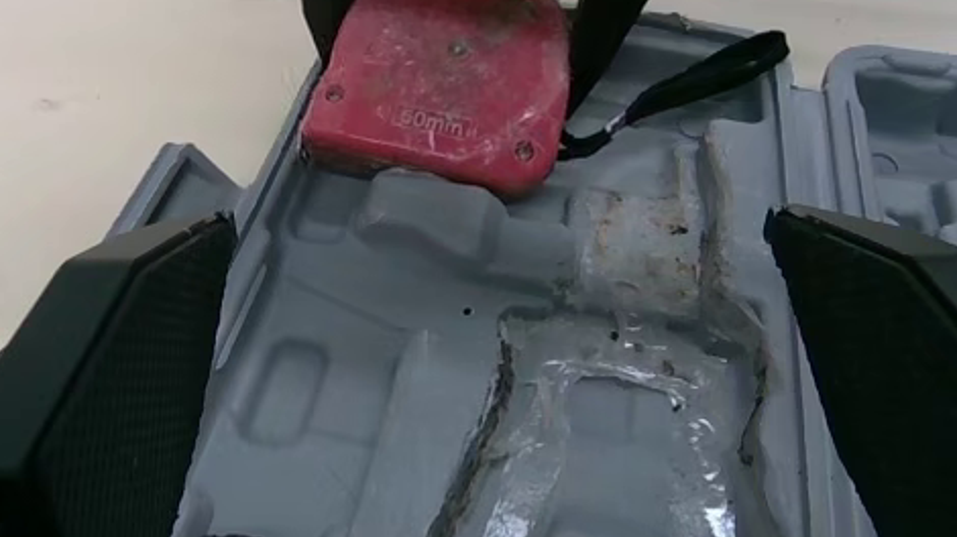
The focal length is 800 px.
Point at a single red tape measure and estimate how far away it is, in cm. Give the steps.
Pixel: (444, 74)
Endpoints: (332, 46), (569, 90)
Size in the image = √((569 - 332)² + (90 - 46)²) = 241 px
Actual size ≈ 5.6 cm
Distance = focal length × actual size / size in the image = 800 × 5.6 / 241 = 18.6 cm
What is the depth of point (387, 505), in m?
0.137
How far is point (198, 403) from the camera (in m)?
0.089
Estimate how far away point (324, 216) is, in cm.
19.1
